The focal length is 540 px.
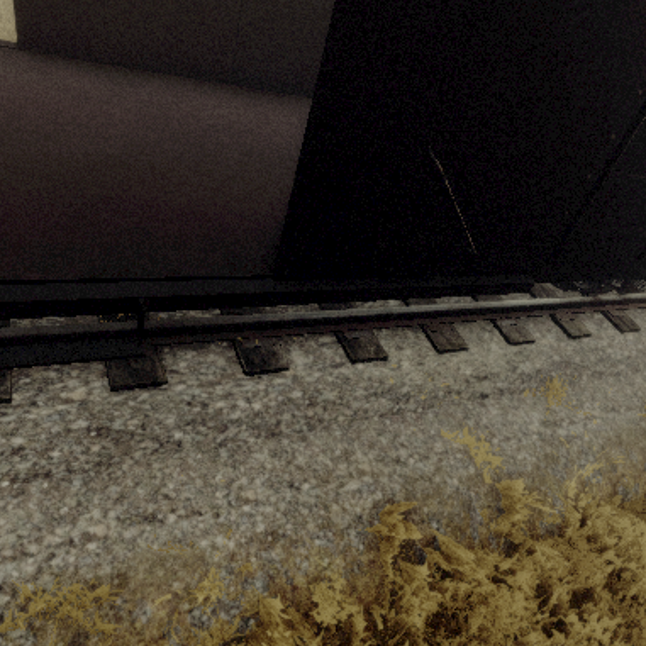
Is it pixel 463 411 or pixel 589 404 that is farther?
pixel 589 404

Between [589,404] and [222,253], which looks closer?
[222,253]

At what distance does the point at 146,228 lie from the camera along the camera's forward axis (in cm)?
383

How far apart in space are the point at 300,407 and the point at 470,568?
1900mm

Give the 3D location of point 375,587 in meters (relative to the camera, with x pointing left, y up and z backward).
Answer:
(-0.42, -2.04, -4.04)

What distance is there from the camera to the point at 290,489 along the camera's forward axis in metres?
4.18

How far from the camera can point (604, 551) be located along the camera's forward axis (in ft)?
15.7

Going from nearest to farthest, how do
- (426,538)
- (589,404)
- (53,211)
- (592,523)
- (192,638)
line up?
(192,638), (53,211), (426,538), (592,523), (589,404)

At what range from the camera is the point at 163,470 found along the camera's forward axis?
4.08 m

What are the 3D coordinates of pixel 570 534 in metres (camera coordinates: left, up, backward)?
(-2.32, -1.99, -4.73)

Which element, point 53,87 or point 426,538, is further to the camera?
point 53,87

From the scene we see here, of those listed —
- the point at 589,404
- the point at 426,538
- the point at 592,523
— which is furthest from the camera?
the point at 589,404

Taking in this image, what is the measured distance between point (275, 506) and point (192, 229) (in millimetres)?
2087

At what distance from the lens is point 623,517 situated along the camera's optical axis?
16.0 ft

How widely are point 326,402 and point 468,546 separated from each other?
175 cm

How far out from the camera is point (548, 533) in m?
4.83

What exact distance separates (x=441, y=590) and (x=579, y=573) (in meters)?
1.24

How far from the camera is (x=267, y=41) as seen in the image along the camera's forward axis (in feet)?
19.7

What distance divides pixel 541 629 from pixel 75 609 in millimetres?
3481

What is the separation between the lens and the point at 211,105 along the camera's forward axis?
5628 mm

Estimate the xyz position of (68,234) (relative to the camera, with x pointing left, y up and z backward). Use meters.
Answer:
(1.53, 0.52, -3.58)

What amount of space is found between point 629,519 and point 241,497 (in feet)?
12.1

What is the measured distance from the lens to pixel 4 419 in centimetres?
395
